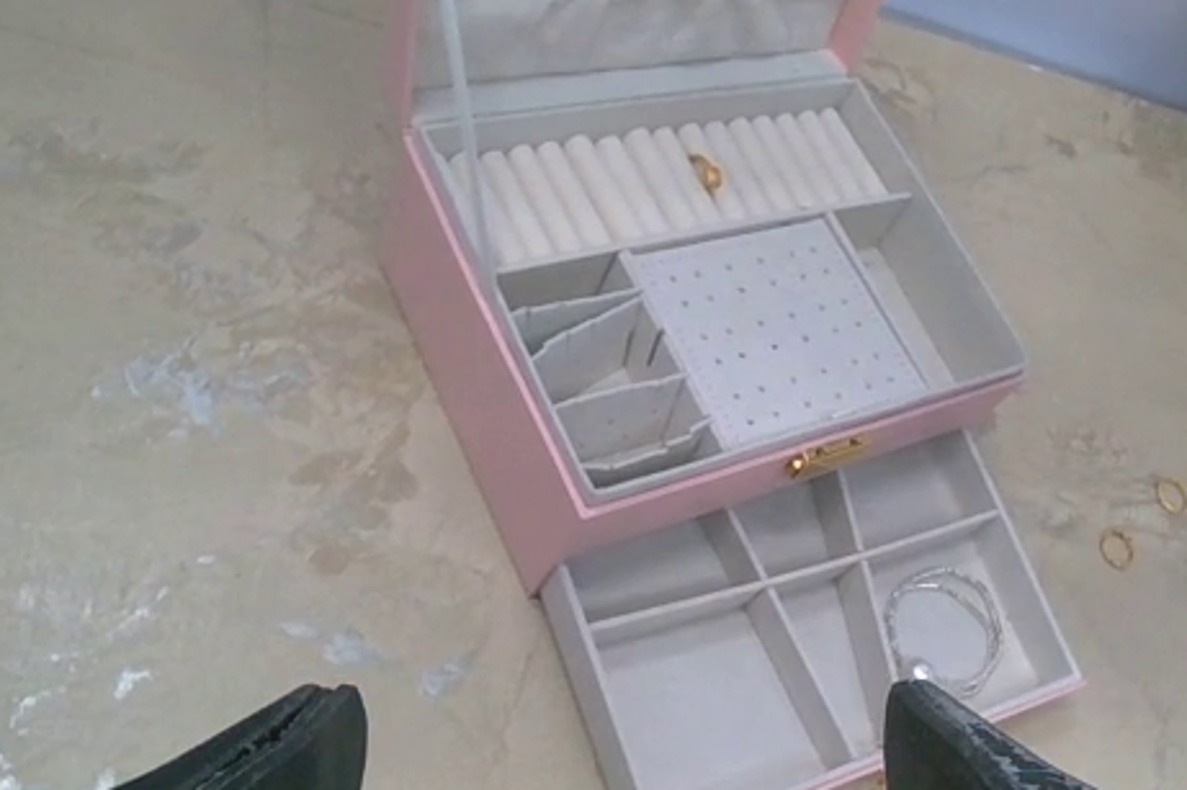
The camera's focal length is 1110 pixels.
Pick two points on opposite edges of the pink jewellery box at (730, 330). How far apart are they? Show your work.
Real size ≈ 24.4 cm
Edges: (441, 393), (979, 276)
Apparent size = √((979 - 441)² + (393 - 276)²) = 551 px
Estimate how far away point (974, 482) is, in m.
0.52
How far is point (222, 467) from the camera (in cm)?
42.3
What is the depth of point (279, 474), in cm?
43.0
